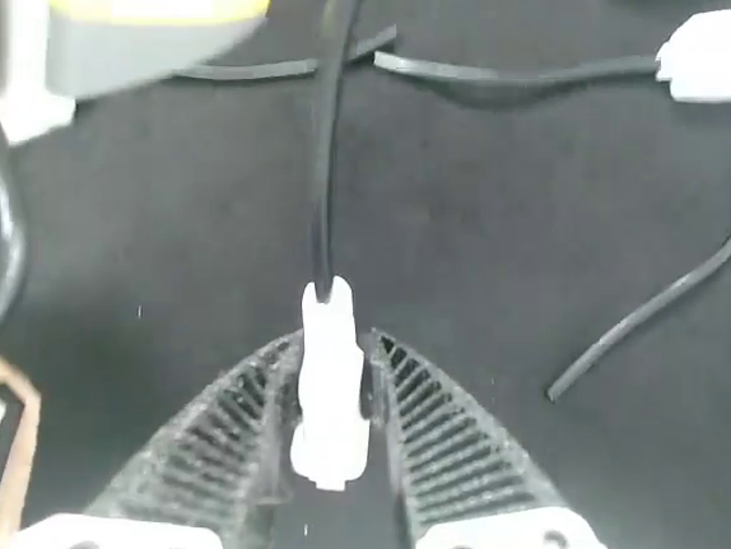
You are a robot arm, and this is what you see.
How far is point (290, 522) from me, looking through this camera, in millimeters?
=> 245
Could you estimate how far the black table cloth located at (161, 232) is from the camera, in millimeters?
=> 250
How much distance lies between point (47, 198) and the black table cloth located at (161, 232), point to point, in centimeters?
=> 5.0
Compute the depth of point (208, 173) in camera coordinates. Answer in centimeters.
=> 25.3
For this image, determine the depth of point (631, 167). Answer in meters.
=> 0.262
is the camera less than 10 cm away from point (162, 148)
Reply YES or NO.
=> NO
